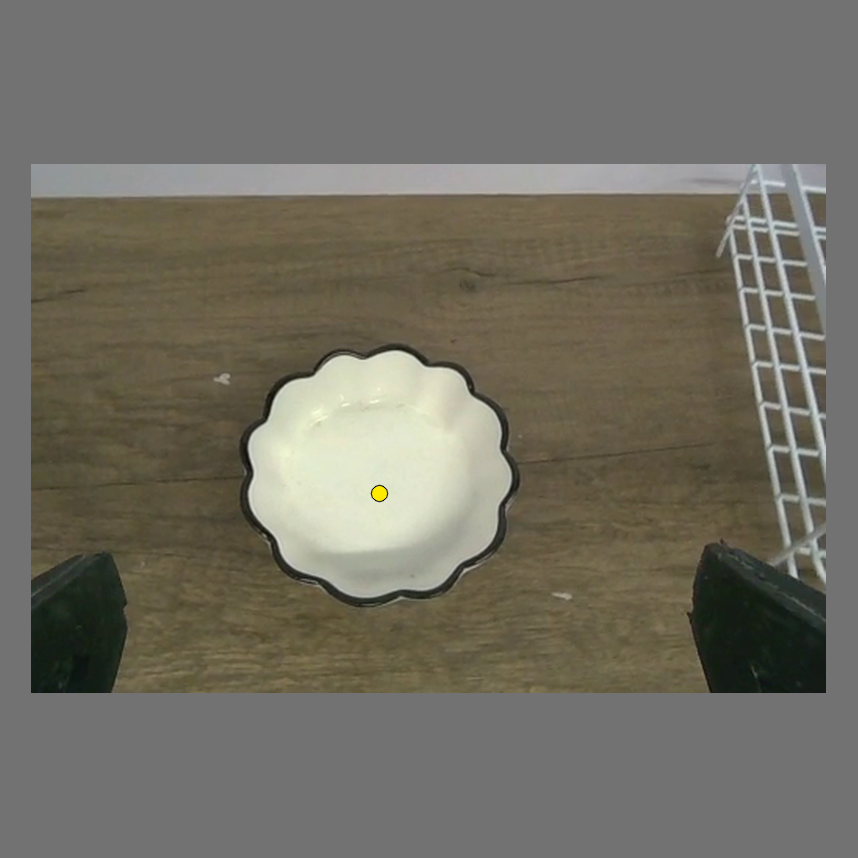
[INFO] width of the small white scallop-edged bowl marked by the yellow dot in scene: 13.8 centimeters.
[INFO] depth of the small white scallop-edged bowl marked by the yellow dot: 34.0 centimeters.
